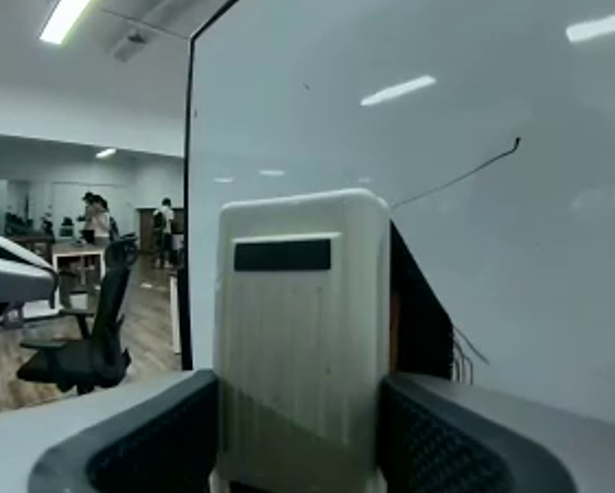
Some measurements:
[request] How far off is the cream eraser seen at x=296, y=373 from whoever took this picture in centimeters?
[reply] 9.3 cm
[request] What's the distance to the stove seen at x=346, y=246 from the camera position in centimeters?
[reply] I can't tell, because I don't see any stove.
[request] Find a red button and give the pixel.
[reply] I can't spot any red button.
